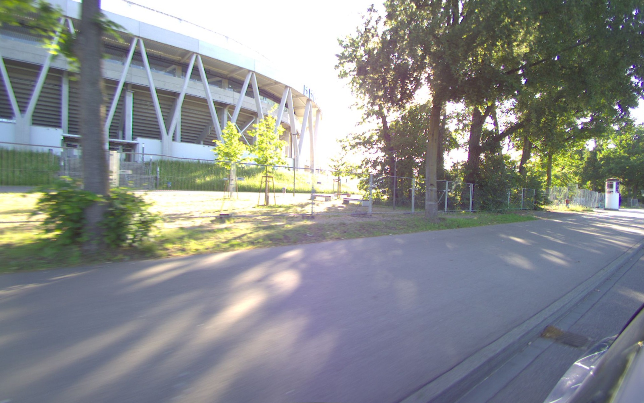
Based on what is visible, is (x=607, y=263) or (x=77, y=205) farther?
(x=607, y=263)

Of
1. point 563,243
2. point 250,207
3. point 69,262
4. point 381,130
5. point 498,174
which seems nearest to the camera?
point 69,262

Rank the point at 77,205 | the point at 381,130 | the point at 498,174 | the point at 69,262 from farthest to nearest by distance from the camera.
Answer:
the point at 381,130, the point at 498,174, the point at 77,205, the point at 69,262

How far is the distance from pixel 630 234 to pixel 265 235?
14.5m

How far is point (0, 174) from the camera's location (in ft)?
101

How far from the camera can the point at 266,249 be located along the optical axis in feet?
23.0

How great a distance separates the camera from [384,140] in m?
27.7

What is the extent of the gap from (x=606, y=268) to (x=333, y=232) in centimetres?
604

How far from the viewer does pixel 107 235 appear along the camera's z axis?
5685 mm

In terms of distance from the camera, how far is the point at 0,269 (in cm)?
464

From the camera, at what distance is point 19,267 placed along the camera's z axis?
15.7ft

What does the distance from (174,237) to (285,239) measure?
2.47m

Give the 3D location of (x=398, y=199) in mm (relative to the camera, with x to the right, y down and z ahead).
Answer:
(6556, 148, 27087)

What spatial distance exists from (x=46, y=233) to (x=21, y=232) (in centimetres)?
53

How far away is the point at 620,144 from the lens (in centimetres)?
7493

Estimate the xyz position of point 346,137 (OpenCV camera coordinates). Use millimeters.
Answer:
(2666, -5218, 30242)

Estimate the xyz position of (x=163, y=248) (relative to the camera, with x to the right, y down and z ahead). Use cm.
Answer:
(-287, 91, 620)

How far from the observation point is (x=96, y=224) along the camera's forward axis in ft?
18.3

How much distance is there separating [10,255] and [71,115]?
2501 inches

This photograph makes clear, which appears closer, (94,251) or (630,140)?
(94,251)

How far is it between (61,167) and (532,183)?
148 feet

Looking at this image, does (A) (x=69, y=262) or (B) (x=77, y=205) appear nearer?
(A) (x=69, y=262)

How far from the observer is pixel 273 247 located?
717cm
